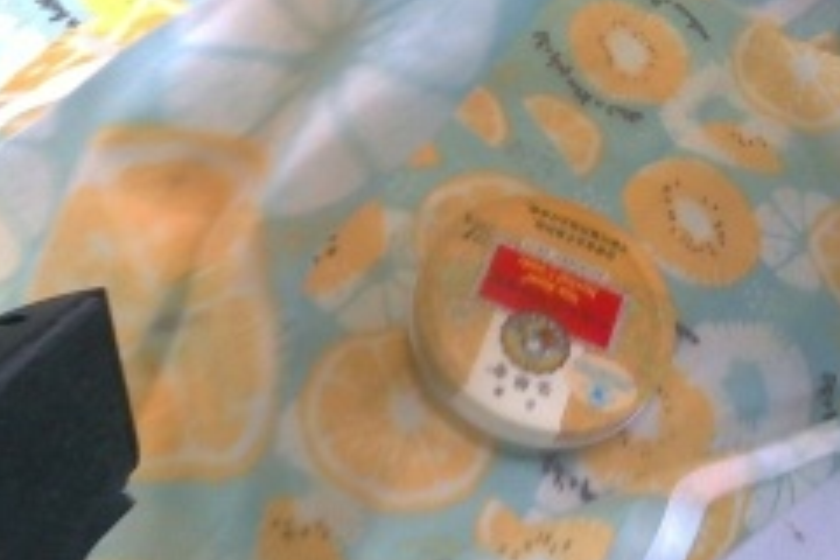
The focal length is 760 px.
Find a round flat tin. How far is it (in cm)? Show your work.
Pixel: (540, 323)
Edges: (414, 322), (673, 322)
Span in the image = 673 − 414 = 259 px
Real span ≈ 7.0 cm
Distance from the camera = focal length × real span / span in the image = 760 × 7.0 / 259 = 20.5 cm
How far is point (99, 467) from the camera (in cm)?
8.3
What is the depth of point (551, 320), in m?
0.197
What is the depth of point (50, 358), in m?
0.075
